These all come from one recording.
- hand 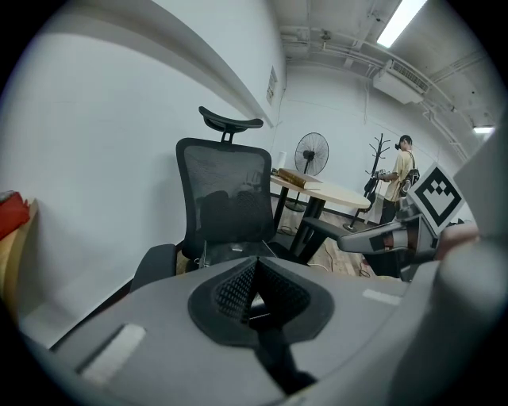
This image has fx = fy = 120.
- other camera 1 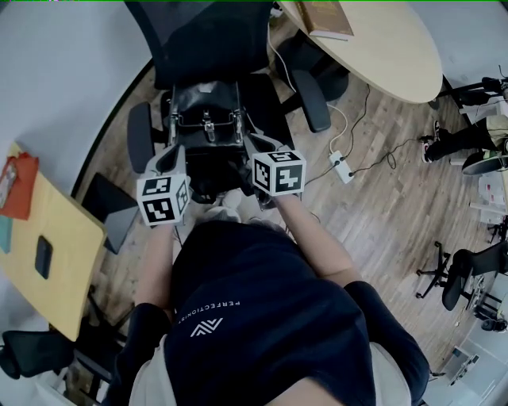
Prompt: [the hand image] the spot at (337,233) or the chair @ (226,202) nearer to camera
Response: I'd say the spot at (337,233).

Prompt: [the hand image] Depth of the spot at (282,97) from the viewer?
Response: 6.0ft or so.

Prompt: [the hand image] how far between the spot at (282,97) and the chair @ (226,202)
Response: approx 8.1ft

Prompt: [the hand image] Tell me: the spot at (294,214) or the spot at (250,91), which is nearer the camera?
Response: The spot at (250,91) is nearer.

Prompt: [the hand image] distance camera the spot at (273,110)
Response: Depth: 5.6ft.

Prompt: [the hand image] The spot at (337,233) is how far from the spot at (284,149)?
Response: Just about 6.8ft.

